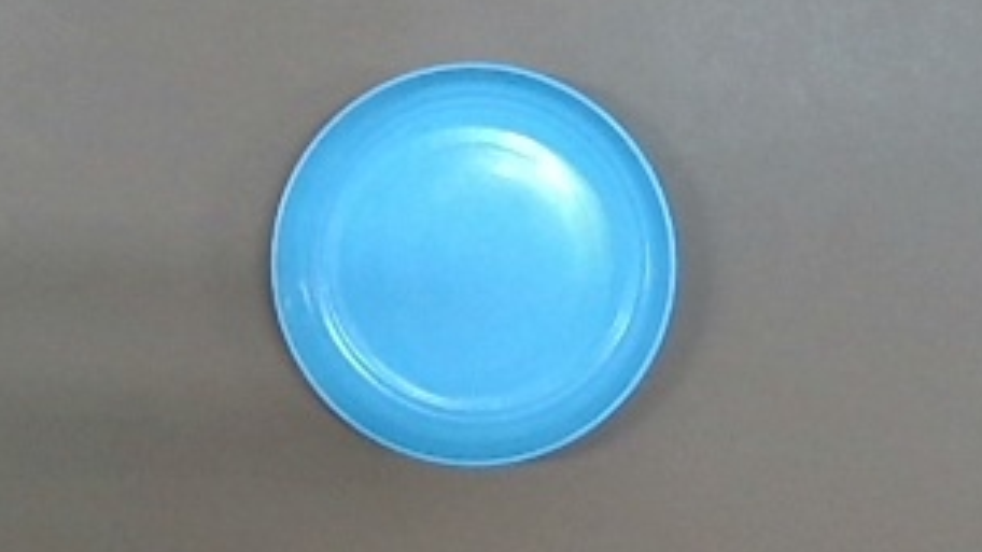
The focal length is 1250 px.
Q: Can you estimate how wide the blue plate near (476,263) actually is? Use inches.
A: 7.8 inches
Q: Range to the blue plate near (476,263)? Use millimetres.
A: 630 millimetres
